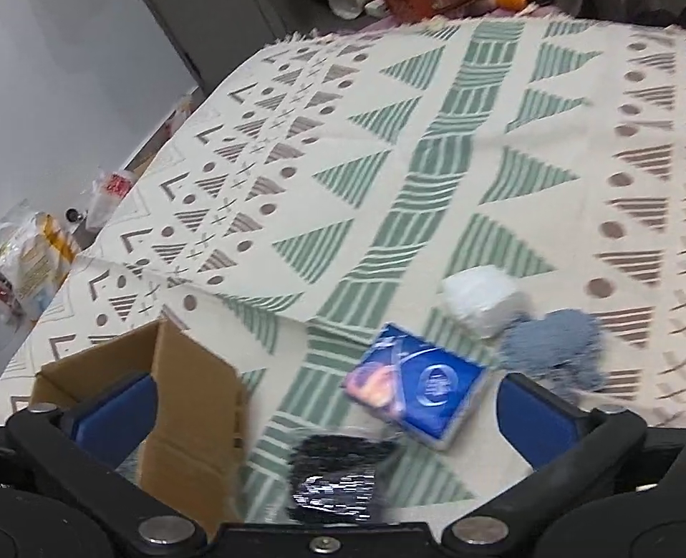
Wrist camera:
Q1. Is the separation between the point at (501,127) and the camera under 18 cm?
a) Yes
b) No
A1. b

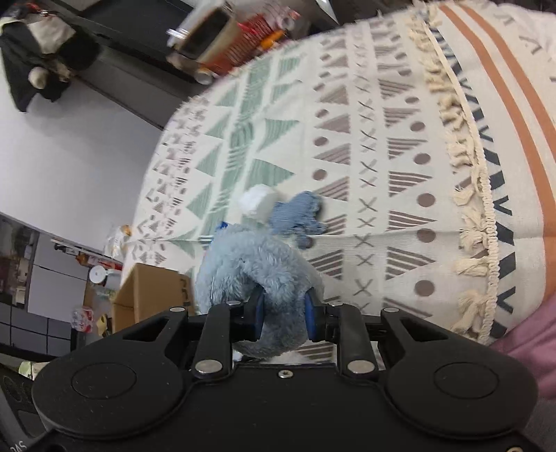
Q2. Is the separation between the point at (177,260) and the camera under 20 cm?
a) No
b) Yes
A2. a

